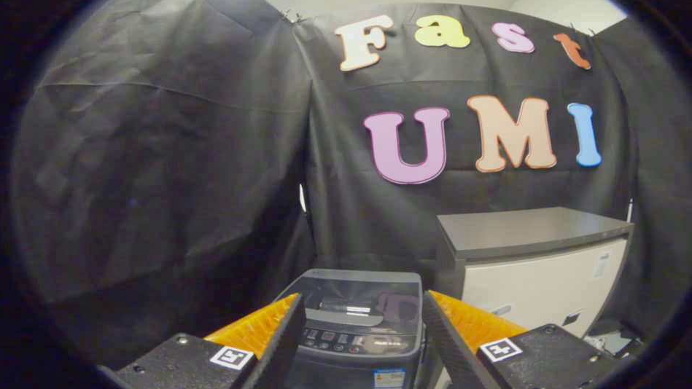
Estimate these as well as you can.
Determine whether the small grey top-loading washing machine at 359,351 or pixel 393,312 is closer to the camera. The small grey top-loading washing machine at 359,351
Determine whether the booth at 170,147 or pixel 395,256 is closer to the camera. The booth at 170,147
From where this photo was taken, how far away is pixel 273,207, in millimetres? Approximately 676 mm
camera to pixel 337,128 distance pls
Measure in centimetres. Approximately 88.4 cm
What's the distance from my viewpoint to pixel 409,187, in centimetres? Approximately 84.0 cm
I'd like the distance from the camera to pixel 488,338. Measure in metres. Approximately 0.072 m
